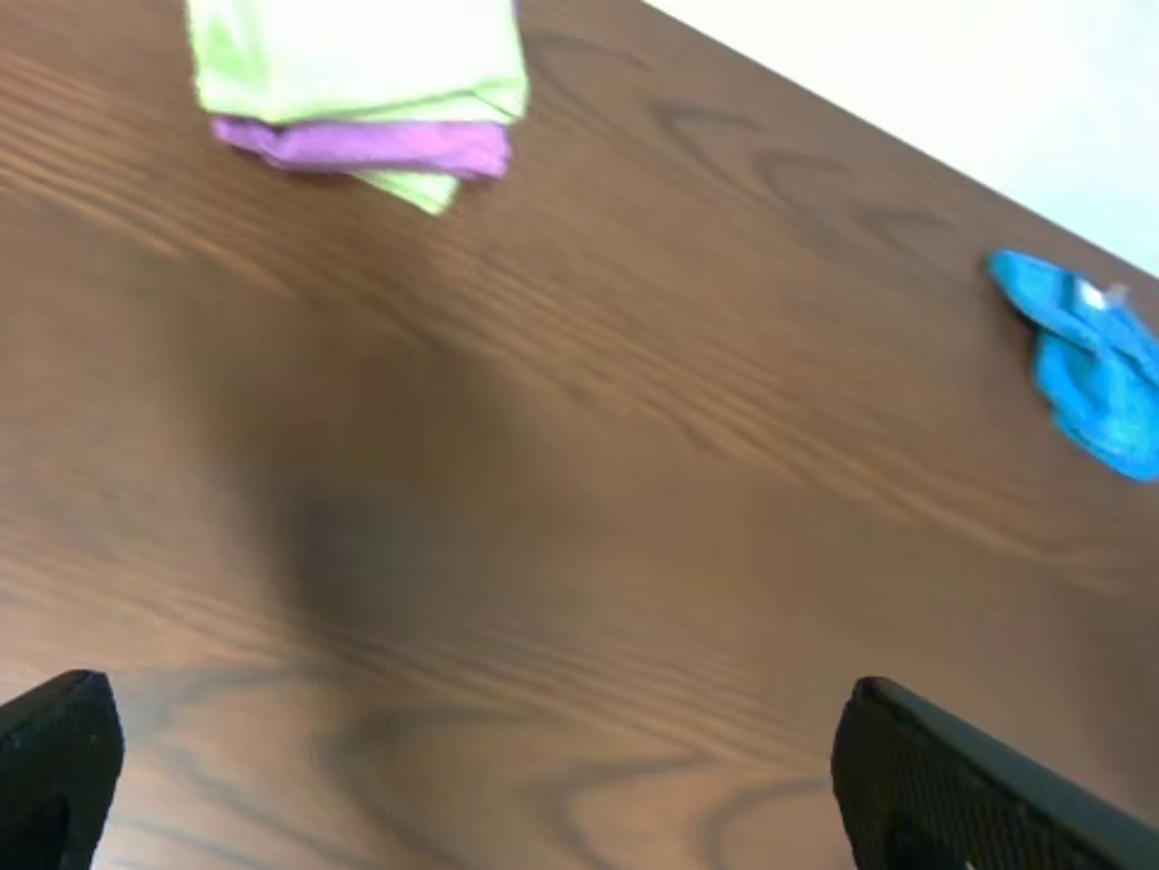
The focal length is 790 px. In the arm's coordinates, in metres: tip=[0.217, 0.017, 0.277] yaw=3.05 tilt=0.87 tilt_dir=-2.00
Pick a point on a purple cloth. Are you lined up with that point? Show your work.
Purple cloth: at (459, 148)
Where the gripper would land if lowered vertically: (225, 715)
Gap right in the picture ≈ 0.082 m
Gap up in the picture ≈ 0.284 m
Picture right, in the arm's axes = (cos(yaw), sin(yaw)) = (cos(3.05), sin(3.05)) = (-0.996, 0.091)
Picture up, in the arm's axes = (-sin(yaw), cos(yaw)) = (-0.091, -0.996)
Move = gap right × picture right + gap up × picture up = 0.082 × (-0.996, 0.091) + 0.284 × (-0.091, -0.996) = (-0.108, -0.275) m
Goal = tip + move = (0.217, 0.017) + (-0.108, -0.275) = (0.109, -0.258) m
Distance to move = √((-0.108)² + (-0.275)²) = 0.295 m
Lined up (within 0.02 m)? 0.295 ≥ 0.02, so no
